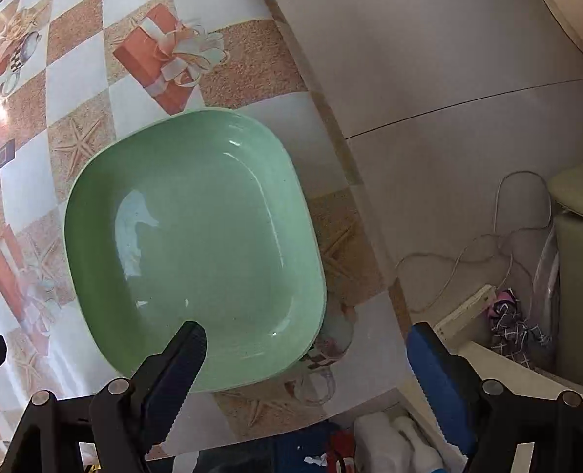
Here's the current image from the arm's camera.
Operator: Is the surface at (60, 124) nearer than 80 millimetres to the camera or not? Reply YES or NO.
Robot: NO
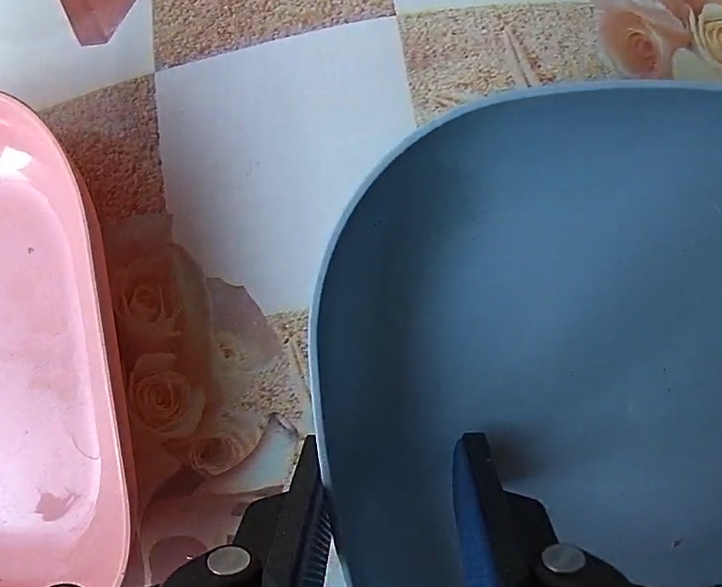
Operator: Is the surface at (679, 94) nearer than 40 millimetres to the camera or not? Reply YES or NO.
Robot: NO
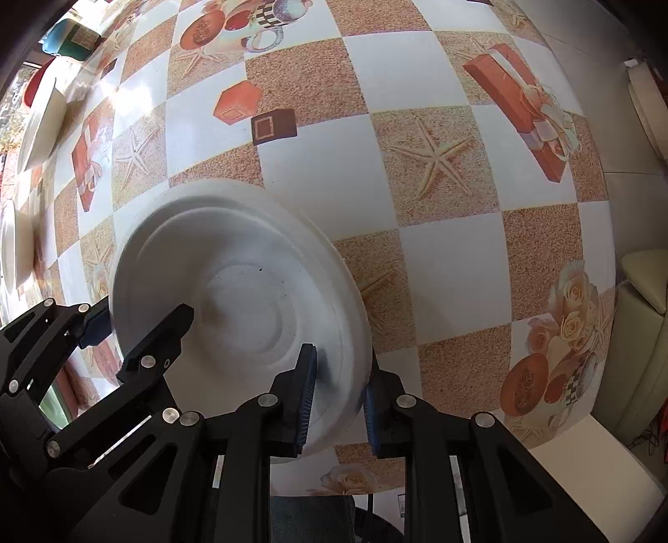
Operator: Is the surface at (542, 348) nearer than 200 millimetres to the camera or not? Reply YES or NO.
Robot: YES
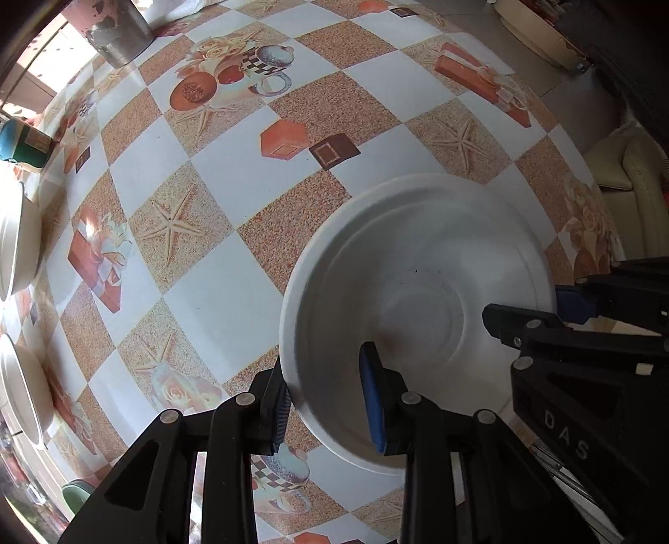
Operator: Is the surface at (165, 217) nearer than 100 millimetres to the camera or not? Reply YES or NO.
Robot: NO
